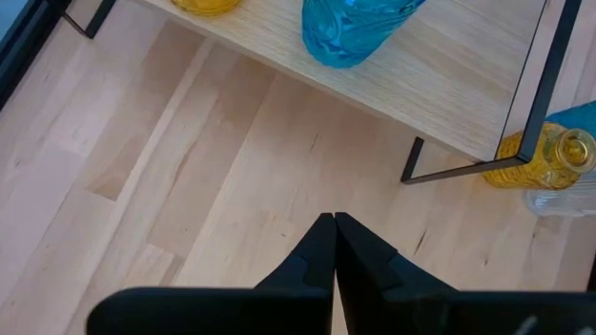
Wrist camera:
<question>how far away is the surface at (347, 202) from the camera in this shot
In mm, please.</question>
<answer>359 millimeters</answer>
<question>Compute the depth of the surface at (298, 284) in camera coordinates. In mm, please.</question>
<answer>58 millimeters</answer>
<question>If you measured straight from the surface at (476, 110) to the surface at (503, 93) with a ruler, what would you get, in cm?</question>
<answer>2.9 centimeters</answer>
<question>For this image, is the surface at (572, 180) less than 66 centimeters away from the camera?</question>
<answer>Yes</answer>
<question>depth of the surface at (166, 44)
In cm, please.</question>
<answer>35.9 centimeters</answer>
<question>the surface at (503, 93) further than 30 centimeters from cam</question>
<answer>No</answer>
